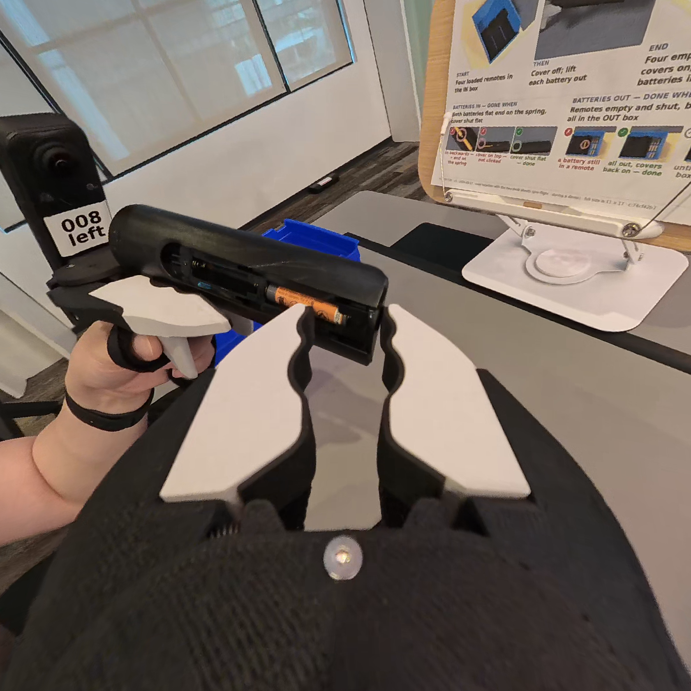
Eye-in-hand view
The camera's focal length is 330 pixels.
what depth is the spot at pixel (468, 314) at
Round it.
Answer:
approximately 0.4 m
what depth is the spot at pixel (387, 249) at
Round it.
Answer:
approximately 0.6 m
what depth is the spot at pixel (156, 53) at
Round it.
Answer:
approximately 2.1 m
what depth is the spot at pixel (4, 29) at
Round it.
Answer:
approximately 1.7 m
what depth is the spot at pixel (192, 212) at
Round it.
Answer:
approximately 2.6 m
